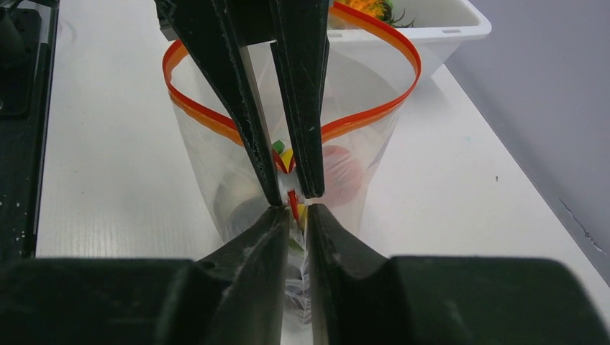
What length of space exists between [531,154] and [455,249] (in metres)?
0.289

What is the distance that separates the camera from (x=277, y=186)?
121 millimetres

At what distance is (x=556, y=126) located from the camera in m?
0.524

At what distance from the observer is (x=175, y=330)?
31 millimetres

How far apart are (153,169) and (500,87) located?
2.072 feet

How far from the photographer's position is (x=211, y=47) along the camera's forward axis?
95mm

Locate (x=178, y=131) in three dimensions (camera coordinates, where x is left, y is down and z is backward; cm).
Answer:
(16.3, -5.1, -40.4)

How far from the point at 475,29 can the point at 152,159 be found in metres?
0.492

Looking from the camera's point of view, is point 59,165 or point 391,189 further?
point 391,189

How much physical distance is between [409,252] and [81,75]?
0.494 m

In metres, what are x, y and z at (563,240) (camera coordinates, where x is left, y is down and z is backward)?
(-0.404, 0.107, -0.475)

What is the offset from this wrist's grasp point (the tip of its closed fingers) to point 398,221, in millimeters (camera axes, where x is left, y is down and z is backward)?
(-131, 50, -269)

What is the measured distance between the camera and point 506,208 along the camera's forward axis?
48.1 cm

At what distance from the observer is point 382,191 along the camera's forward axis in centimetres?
43.8

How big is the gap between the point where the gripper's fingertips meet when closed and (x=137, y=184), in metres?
0.276

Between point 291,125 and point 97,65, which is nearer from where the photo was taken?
point 291,125

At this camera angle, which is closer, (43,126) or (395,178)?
(43,126)

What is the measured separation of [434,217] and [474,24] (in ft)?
1.039

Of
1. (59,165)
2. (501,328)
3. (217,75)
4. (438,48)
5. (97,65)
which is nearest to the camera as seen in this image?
(501,328)

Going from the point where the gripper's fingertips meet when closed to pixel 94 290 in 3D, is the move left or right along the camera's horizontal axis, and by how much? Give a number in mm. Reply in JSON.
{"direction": "left", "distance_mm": 19}

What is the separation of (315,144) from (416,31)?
382 millimetres

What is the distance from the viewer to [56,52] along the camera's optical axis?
423mm

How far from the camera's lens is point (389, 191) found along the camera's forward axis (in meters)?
0.441

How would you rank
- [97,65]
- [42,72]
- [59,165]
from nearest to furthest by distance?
[59,165] → [42,72] → [97,65]

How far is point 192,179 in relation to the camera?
0.372m

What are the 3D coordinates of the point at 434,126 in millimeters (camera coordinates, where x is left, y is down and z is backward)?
(-233, -79, -545)

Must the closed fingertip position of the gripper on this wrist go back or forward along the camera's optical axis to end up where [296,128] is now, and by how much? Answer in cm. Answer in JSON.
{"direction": "back", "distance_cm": 4.1}
